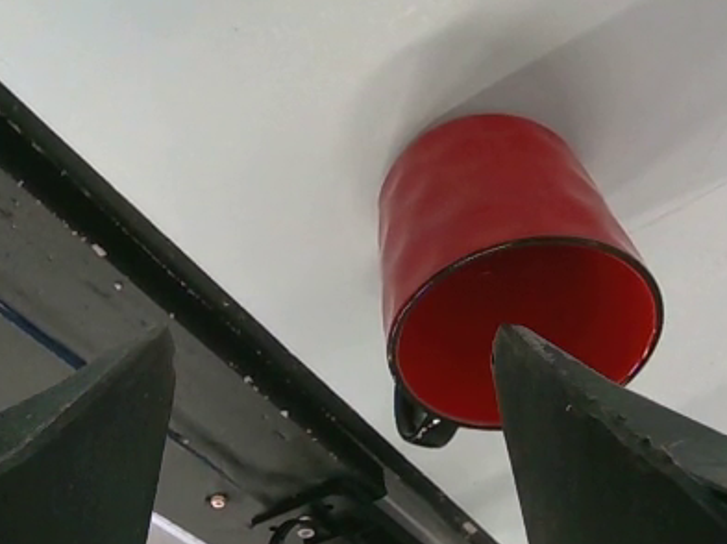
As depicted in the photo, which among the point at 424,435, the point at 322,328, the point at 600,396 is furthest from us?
the point at 322,328

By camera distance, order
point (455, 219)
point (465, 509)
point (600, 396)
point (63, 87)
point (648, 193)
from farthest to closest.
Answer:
point (465, 509) → point (648, 193) → point (63, 87) → point (455, 219) → point (600, 396)

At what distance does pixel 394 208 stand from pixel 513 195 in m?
0.051

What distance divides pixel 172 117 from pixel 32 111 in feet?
0.171

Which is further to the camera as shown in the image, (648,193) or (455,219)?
(648,193)

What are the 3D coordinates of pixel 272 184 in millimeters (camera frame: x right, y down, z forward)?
(-37, -36, 291)

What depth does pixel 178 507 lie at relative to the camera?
1.412 ft

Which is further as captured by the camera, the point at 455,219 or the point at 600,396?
the point at 455,219

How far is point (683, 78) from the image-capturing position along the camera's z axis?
272 millimetres

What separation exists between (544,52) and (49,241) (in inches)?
8.37

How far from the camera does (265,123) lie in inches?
10.74

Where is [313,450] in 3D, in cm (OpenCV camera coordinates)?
(-2.8, 10.0, 40.6)

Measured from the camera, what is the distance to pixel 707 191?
12.09 inches

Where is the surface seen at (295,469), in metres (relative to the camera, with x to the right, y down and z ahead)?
(-0.039, 0.113, 0.416)

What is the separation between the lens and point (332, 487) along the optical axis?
432 millimetres

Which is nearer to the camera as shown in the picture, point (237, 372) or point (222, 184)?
point (222, 184)

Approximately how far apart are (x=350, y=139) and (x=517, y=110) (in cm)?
6.4

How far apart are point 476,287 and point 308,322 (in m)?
0.085

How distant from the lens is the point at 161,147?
277mm

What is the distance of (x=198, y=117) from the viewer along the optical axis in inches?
10.60

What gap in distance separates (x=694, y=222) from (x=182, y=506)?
319 millimetres

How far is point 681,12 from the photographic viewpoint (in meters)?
0.255

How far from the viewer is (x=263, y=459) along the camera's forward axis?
1.337 ft
